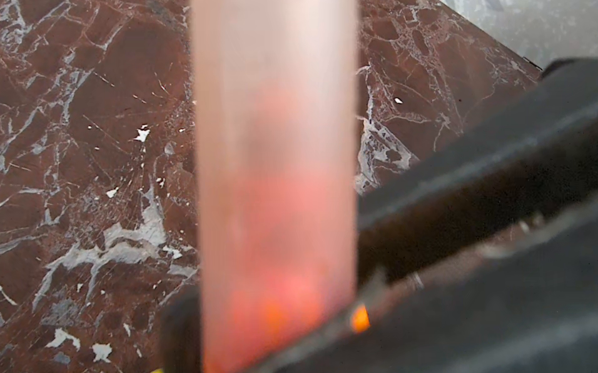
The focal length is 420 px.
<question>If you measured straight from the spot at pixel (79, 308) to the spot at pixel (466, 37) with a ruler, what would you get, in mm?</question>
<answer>481mm</answer>
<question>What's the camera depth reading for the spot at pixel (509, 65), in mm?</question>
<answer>502mm</answer>
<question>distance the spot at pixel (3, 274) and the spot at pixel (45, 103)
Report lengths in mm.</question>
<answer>121mm</answer>
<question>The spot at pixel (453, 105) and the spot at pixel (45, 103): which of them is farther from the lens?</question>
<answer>the spot at pixel (453, 105)</answer>
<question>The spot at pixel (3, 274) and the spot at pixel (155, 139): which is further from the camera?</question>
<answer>the spot at pixel (155, 139)</answer>
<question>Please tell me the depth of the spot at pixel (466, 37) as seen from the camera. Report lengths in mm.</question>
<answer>506mm</answer>
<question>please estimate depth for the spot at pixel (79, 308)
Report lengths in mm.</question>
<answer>250mm</answer>
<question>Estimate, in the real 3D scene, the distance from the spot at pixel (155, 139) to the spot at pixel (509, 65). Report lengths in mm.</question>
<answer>418mm</answer>
